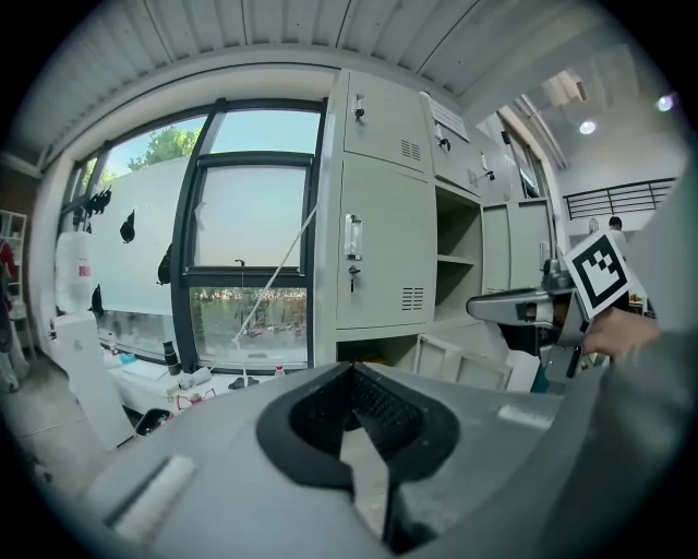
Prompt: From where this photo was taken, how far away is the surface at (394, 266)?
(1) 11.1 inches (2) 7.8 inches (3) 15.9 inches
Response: (3)

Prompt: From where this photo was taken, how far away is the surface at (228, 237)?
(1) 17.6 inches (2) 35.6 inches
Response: (2)

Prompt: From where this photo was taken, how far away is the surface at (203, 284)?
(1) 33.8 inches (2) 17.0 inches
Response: (1)

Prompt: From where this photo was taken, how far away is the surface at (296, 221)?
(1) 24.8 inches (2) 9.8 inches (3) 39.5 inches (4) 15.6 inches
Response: (3)

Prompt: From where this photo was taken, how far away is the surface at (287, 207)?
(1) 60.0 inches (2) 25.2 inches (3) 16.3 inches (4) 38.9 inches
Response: (4)

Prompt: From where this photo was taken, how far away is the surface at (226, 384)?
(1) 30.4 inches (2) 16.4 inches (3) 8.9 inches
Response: (1)

